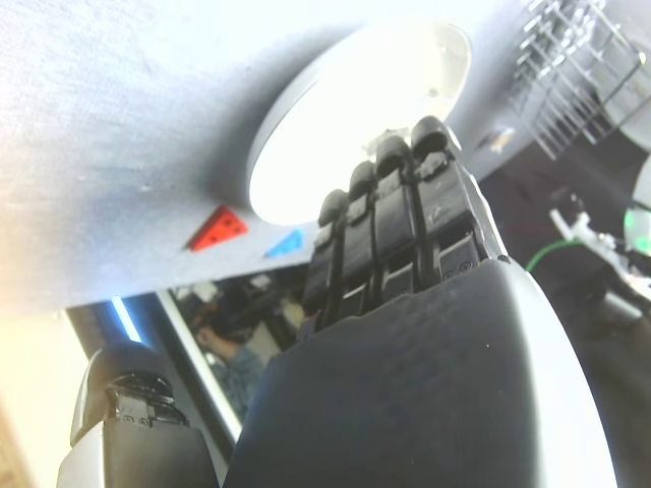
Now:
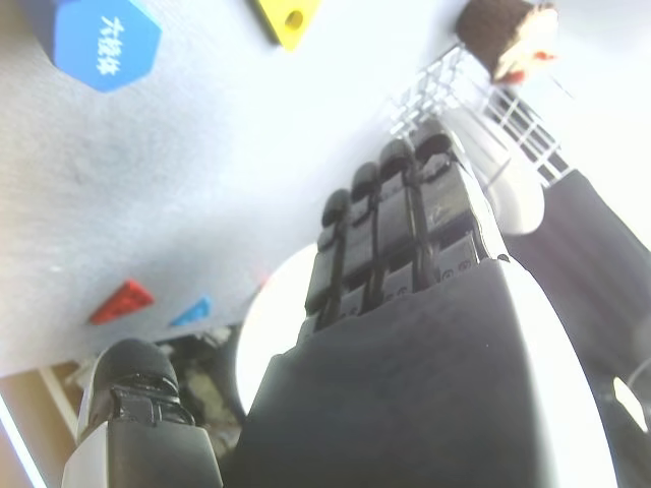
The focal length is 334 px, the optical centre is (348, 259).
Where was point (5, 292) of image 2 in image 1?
[100, 213]
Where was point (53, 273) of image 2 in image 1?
[144, 195]
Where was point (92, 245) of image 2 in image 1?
[180, 162]
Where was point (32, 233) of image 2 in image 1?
[113, 144]
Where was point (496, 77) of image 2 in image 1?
out of view
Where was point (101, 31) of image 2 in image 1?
out of view
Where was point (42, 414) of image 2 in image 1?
[160, 330]
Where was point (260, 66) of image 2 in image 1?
out of view
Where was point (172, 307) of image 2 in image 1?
[266, 237]
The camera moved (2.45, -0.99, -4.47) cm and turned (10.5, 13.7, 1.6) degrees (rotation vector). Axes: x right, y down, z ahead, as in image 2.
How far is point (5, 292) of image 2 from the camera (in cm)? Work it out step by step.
Match in image 1: (100, 213)
Lens distortion: too large to triangulate
Depth: about 19.6 cm
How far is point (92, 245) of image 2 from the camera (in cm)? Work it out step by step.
Match in image 1: (180, 162)
Lens distortion: small
Corrected for the turn = (180, 162) rotated by (-10.5, -13.7, -1.6) degrees = (71, 222)
Disparity in y = 222 - 245 = -23 px
Pixels from centre = 222 - 259 = -37 px
Depth = (focal length * move down - pixels from centre * move ahead) / disparity = (334 * (-0.99) - (-37) * (-4.47)) / (-23) = (-330.66 - 165.39) / (-23) = -496.05 / (-23) = 21.6 cm
